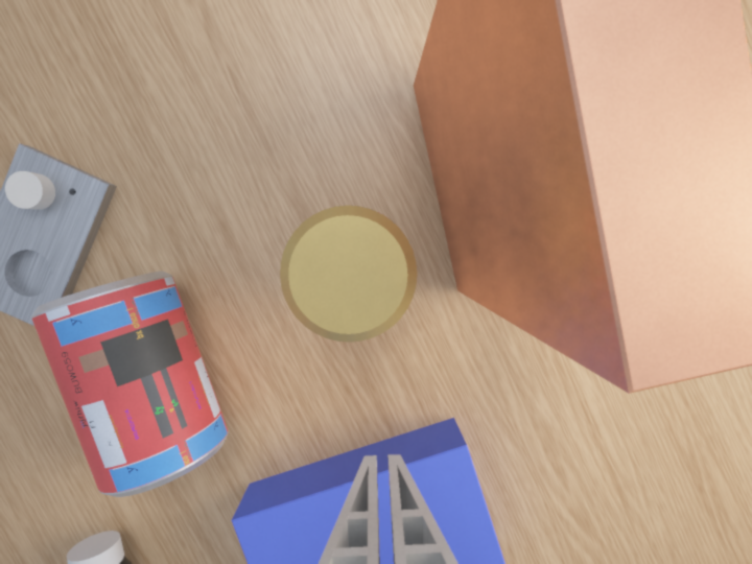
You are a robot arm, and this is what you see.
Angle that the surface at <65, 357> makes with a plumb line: 71°
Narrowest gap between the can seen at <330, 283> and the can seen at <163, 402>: 8 cm
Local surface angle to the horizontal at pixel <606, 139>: 0°
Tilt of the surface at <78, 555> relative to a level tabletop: 90°
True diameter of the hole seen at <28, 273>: 3 cm
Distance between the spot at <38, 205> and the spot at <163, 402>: 15 cm
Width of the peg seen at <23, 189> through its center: 2 cm
